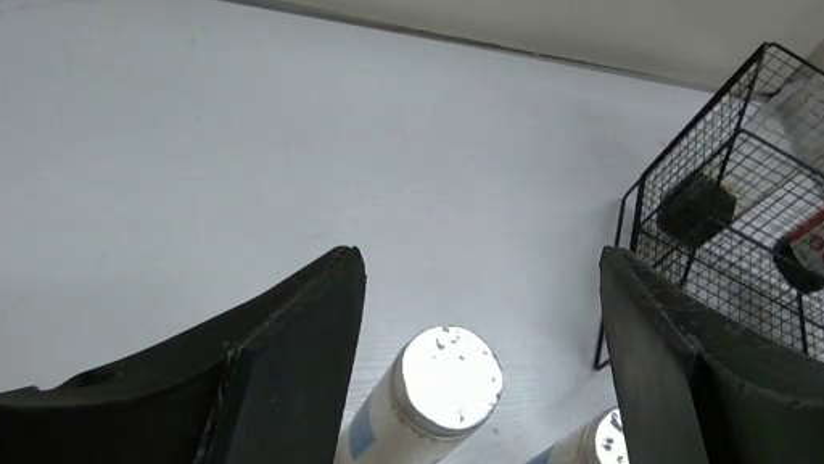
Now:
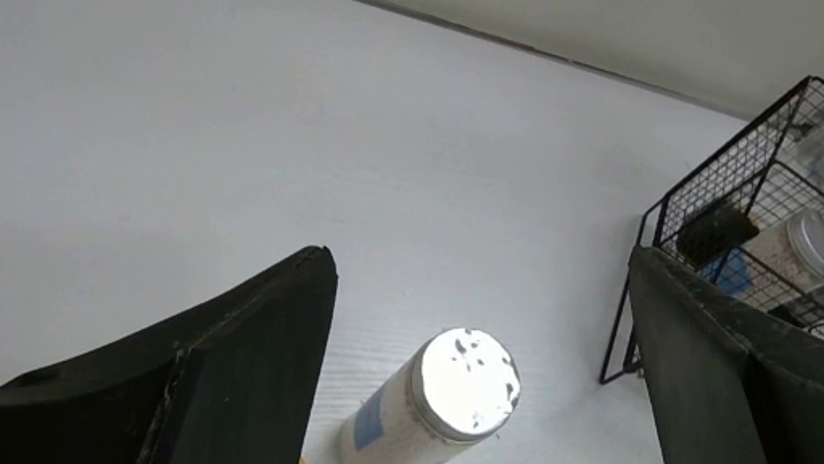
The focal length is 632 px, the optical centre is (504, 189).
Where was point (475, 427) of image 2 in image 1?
[461, 422]
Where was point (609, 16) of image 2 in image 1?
[568, 6]
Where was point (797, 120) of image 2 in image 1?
[759, 87]
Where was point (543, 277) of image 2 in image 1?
[527, 270]
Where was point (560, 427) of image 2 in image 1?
[558, 416]
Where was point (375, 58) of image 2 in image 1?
[339, 72]
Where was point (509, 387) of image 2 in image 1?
[493, 380]
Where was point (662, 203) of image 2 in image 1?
[639, 184]
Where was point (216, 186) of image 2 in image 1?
[190, 215]
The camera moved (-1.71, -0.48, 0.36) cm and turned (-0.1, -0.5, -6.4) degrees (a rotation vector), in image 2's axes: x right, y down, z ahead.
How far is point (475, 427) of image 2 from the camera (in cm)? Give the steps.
In image 1: (461, 422)
Lens distortion: small
Without the rotation = (461, 422) rotated by (0.1, 0.5, 6.4) degrees = (441, 415)
Parallax in x = 441 - 475 = -34 px
Pixels from centre = 441 - 504 = -63 px
Depth = (focal length * move right - pixels from centre * move ahead) / parallax = (632 * (-1.71) - (-63) * 0.36) / (-34) = (-1080.72 - (-22.68)) / (-34) = -1058.04 / (-34) = 31.1 cm
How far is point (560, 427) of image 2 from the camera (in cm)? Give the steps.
In image 1: (558, 416)
Lens distortion: small
Without the rotation = (558, 416) rotated by (0.1, 0.5, 6.4) degrees = (538, 420)
Parallax in x = 538 - 560 = -22 px
Pixels from centre = 538 - 504 = 34 px
Depth = (focal length * move right - pixels from centre * move ahead) / parallax = (632 * (-1.71) - 34 * 0.36) / (-22) = (-1080.72 - 12.24) / (-22) = -1092.96 / (-22) = 49.7 cm
